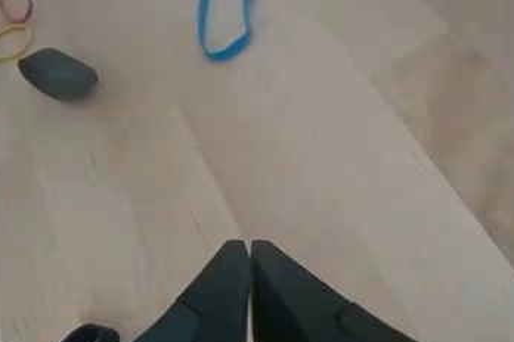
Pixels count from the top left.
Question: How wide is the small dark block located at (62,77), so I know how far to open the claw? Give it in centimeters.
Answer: I'd put it at 2.6 cm.

